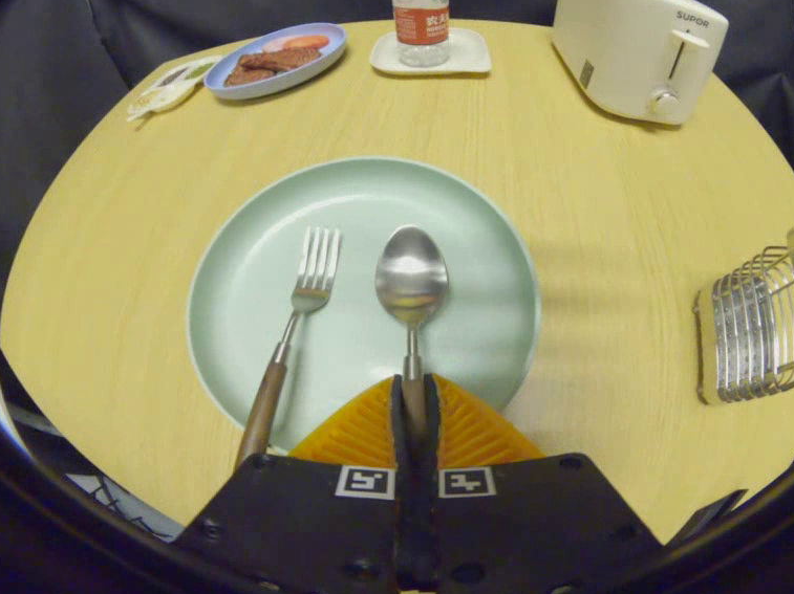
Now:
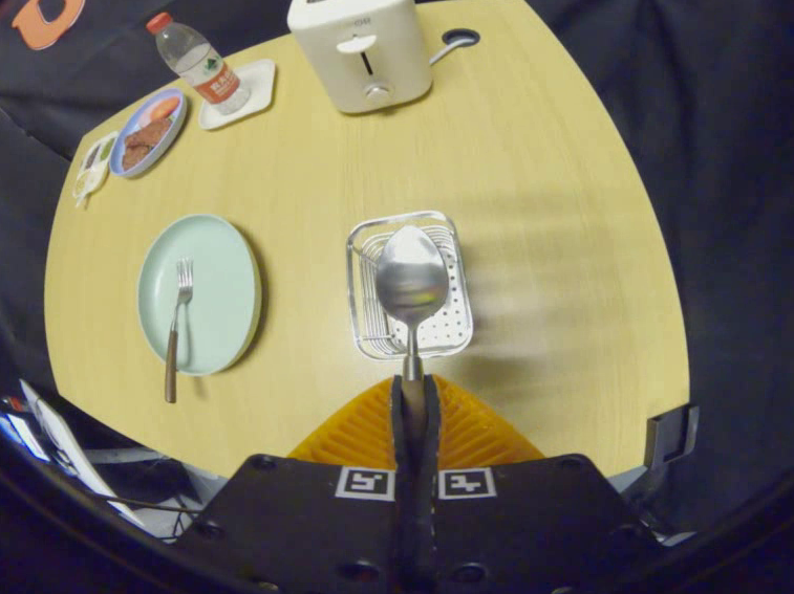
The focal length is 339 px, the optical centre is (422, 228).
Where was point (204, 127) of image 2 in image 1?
[378, 69]
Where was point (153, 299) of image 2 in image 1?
[222, 288]
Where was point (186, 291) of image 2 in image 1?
[314, 293]
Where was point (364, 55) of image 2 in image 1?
[682, 54]
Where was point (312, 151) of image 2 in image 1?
[573, 139]
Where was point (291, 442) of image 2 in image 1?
hidden
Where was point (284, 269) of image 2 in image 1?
[556, 291]
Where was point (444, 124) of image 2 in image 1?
[702, 159]
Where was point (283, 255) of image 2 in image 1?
[554, 267]
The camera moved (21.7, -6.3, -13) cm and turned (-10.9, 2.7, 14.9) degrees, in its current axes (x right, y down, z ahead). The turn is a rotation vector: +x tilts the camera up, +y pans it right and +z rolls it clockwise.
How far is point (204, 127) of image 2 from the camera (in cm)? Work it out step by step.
In image 1: (378, 69)
Lens distortion: too large to triangulate
Estimated depth ≈ 42.0 cm
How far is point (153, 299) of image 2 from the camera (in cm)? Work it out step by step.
In image 1: (222, 288)
Lens distortion: too large to triangulate
Estimated depth ≈ 31.9 cm
